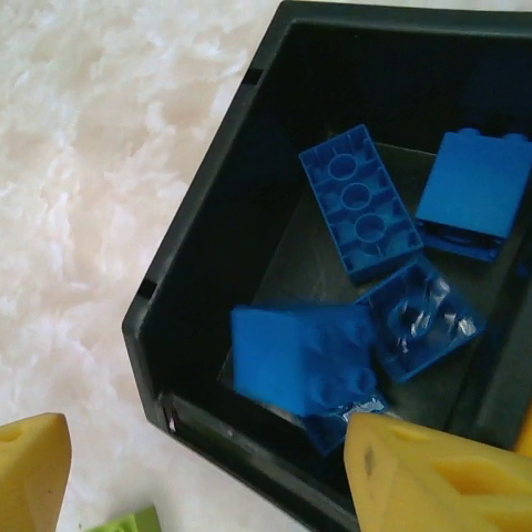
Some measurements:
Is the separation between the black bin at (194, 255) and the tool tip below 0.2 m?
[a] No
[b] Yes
b
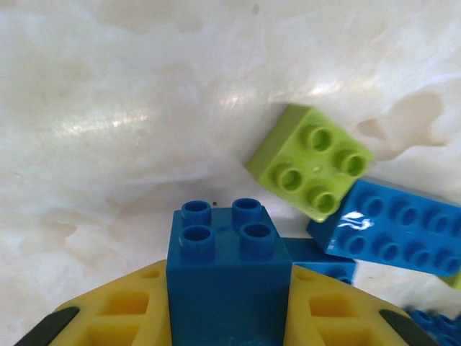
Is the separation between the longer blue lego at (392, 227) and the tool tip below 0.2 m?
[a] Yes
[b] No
a
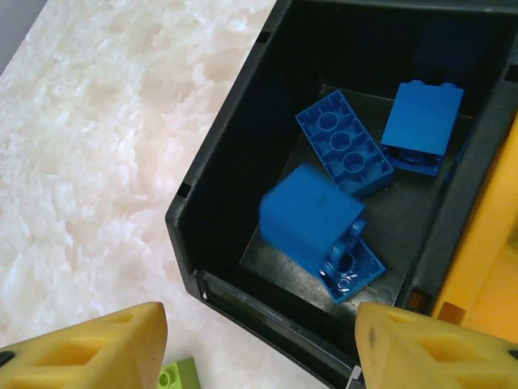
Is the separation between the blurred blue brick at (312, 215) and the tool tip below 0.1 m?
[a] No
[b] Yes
b
